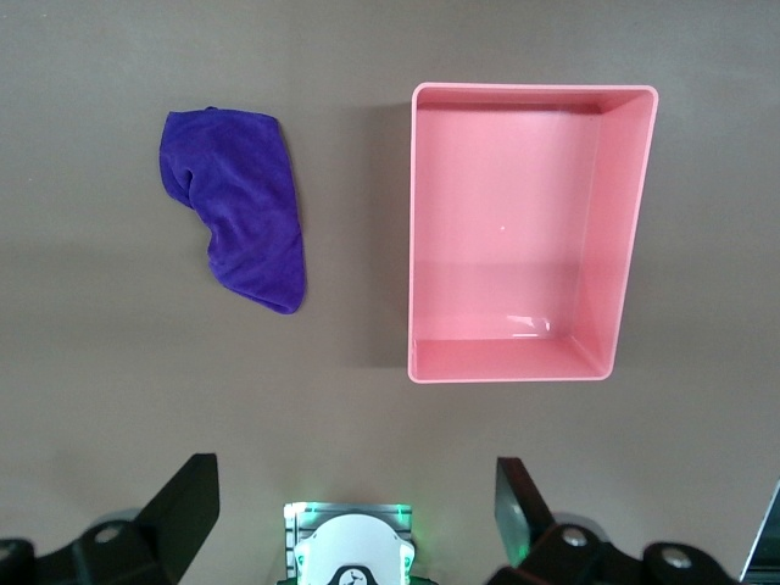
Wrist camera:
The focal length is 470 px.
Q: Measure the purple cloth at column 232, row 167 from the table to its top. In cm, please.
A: 4.0
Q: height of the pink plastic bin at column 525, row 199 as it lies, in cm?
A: 9.4
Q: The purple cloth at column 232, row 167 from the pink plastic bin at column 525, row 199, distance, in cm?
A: 35.0
